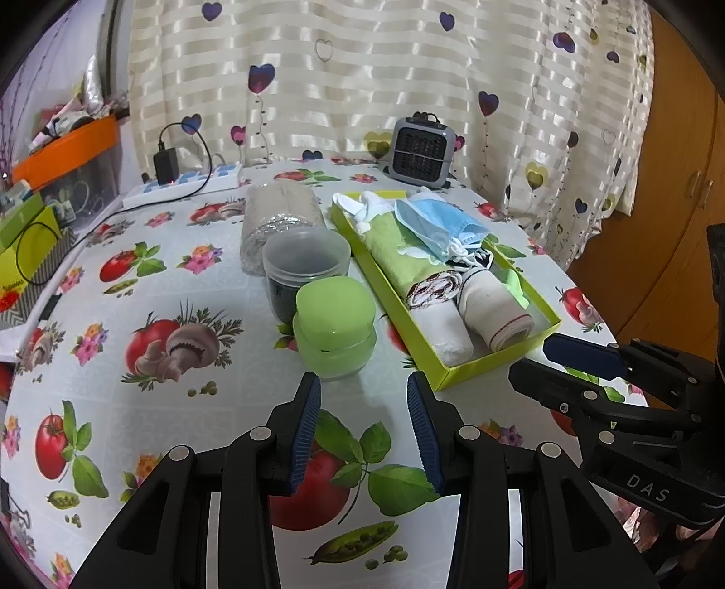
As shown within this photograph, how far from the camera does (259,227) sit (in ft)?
0.769

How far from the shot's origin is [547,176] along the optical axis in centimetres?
58.5

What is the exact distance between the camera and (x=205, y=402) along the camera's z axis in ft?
0.574

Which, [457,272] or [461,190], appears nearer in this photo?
[457,272]

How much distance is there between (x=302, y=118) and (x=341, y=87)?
107 mm

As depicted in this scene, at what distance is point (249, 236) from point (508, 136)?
593 millimetres

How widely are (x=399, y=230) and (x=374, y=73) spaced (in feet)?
1.500

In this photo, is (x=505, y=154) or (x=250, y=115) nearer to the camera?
(x=250, y=115)

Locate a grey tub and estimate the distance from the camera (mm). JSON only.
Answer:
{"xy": [306, 267], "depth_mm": 199}

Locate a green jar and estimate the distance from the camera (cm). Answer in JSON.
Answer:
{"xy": [334, 333], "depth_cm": 16.1}

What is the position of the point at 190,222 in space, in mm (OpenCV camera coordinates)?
(-256, -128, 346)

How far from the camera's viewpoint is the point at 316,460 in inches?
6.26

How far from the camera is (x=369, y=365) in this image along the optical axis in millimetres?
215

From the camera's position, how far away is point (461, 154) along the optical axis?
2.002ft

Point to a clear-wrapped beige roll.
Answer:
[279, 227]

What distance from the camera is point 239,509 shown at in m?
0.047

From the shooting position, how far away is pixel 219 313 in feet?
0.772

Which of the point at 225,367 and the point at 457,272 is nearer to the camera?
the point at 225,367

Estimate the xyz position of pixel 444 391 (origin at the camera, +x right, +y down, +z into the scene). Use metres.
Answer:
(0.064, 0.065, 0.204)

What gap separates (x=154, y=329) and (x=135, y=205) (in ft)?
1.207
